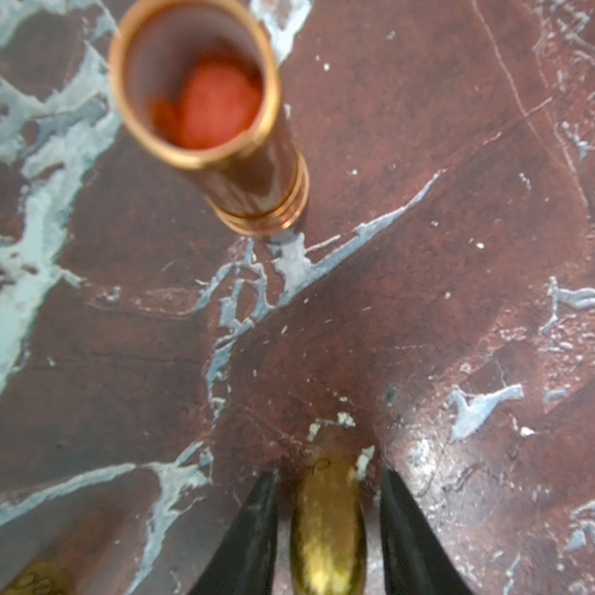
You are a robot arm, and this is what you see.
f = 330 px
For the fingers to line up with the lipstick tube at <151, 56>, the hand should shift 1.8 cm to the left.
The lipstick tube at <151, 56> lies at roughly 3.4 cm from the camera.
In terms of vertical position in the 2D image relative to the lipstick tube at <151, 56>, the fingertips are further down.
